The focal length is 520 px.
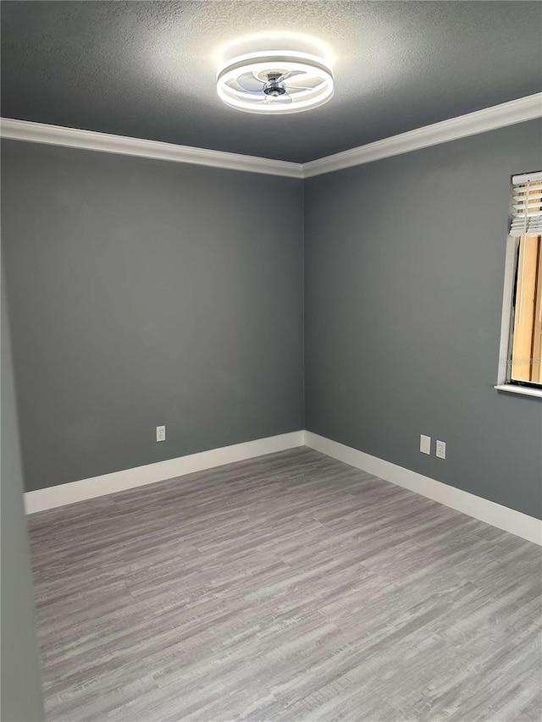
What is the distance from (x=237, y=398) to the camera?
4.23m

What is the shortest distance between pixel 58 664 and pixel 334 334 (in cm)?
291

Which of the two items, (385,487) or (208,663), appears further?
(385,487)

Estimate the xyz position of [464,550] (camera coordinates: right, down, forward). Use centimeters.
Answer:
(107, 105, 287)

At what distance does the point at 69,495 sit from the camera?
354 cm

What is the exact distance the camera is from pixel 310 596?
98.2 inches

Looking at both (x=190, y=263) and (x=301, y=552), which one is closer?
(x=301, y=552)

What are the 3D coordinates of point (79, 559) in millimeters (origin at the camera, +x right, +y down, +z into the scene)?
(-1048, 1087, 2846)

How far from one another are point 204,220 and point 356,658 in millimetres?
3002

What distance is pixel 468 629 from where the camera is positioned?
7.38ft

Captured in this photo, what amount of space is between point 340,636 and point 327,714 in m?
0.41

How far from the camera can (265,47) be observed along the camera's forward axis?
202 centimetres

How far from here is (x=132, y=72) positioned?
7.42 ft

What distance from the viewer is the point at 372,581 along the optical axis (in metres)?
2.61

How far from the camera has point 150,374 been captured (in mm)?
3779

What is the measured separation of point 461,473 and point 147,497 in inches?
82.8

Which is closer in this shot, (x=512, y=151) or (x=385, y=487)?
(x=512, y=151)

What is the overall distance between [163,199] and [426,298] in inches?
76.6

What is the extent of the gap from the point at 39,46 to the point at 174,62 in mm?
515

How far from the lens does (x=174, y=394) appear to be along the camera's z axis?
3.90 m

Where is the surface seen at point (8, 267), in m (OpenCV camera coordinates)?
(-1.62, -0.57, 3.21)

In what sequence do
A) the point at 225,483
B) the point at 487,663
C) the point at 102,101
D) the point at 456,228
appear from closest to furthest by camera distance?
the point at 487,663
the point at 102,101
the point at 456,228
the point at 225,483

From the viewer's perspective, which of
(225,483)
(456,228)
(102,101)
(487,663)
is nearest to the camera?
(487,663)
